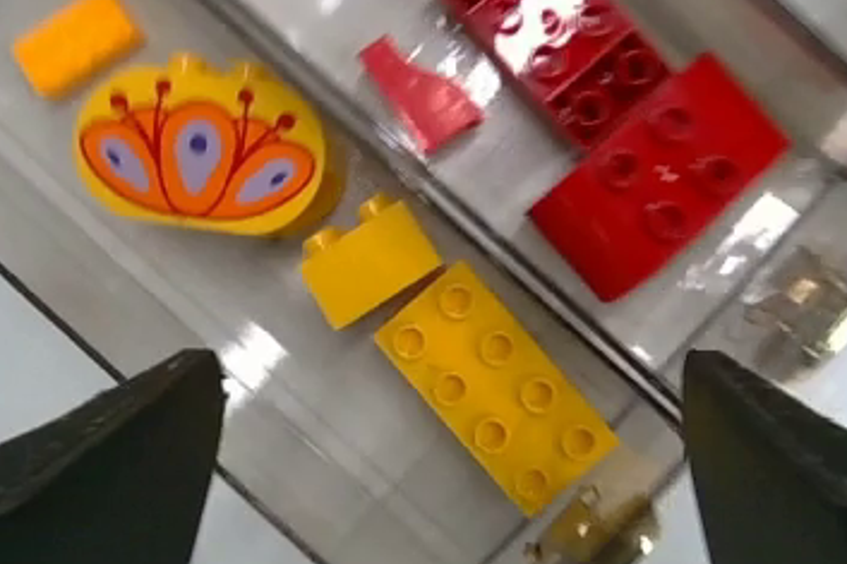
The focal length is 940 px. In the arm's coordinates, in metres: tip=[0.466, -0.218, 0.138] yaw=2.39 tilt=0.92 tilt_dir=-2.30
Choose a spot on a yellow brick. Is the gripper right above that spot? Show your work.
Yellow brick: at (457, 344)
Going straight down, the gripper lands at: (476, 339)
Error right in the image: about -0.006 m
Error up in the image: about -0.001 m
Image right, in the arm's axes = (cos(yaw), sin(yaw)) = (cos(2.39), sin(2.39)) = (-0.731, 0.683)
Image up, in the arm's axes = (-sin(yaw), cos(yaw)) = (-0.683, -0.731)
Move = error right * image right + error up * image up = -0.006 * (-0.731, 0.683) + (-0.001) * (-0.683, -0.731) = (0.005, -0.003) m
Target = tip + move = (0.466, -0.218) + (0.005, -0.003) = (0.471, -0.221) m
Distance to move = sqrt(0.005^2 + (-0.003)^2) = 0.006 m
Lined up (within 0.02 m)? 0.006 < 0.02, so yes
